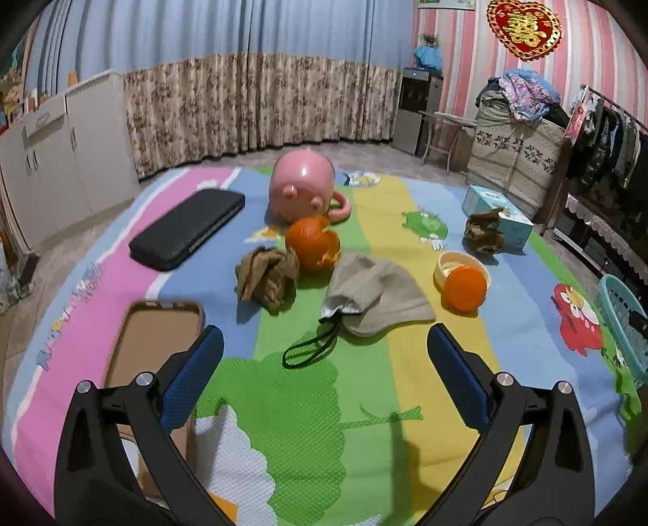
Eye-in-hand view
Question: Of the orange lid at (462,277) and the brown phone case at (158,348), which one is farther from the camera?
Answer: the orange lid

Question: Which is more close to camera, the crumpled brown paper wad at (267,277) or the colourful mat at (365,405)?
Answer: the colourful mat

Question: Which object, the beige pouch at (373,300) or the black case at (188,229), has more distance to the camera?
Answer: the black case

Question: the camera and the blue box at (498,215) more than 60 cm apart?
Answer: no

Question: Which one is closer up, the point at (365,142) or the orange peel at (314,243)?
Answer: the orange peel at (314,243)

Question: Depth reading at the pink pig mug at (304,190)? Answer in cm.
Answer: approx. 25 cm

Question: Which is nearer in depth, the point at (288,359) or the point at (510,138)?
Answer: the point at (288,359)

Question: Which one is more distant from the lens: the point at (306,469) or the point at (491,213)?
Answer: the point at (491,213)

